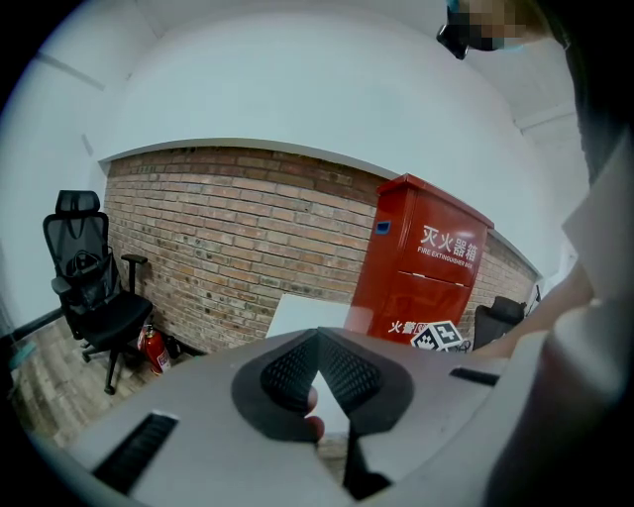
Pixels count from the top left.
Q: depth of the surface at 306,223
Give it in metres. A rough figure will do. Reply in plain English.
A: Maybe 0.72m.
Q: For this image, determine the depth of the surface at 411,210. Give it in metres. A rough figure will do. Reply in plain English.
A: Approximately 0.30m.
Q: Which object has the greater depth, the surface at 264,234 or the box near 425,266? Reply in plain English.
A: The farther one is the surface at 264,234.
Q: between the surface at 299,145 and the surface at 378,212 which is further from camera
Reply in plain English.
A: The surface at 299,145, I'd say.
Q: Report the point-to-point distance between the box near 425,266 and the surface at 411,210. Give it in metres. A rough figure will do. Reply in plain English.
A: 0.14m
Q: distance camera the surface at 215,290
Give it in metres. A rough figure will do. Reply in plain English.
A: Depth: 0.76m.
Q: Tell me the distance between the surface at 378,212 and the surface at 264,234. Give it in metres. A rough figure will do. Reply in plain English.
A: About 0.53m, straight-line.
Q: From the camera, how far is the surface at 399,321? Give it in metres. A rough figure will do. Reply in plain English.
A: It's about 0.34m away.
